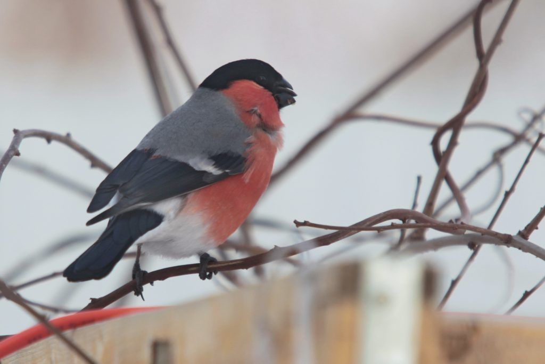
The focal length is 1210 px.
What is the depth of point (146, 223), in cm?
54.5
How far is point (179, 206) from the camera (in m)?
0.57
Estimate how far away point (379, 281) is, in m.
0.34
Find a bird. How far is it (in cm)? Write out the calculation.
Pixel: (190, 174)
Edge pixels: (88, 280), (282, 77)
Apparent size = sqrt((282 - 88)^2 + (280 - 77)^2) = 281 px
Actual size ≈ 13.5 cm
Distance from the camera = focal length * actual size / apparent size = 1210 * 13.5 / 281 = 58.1 cm
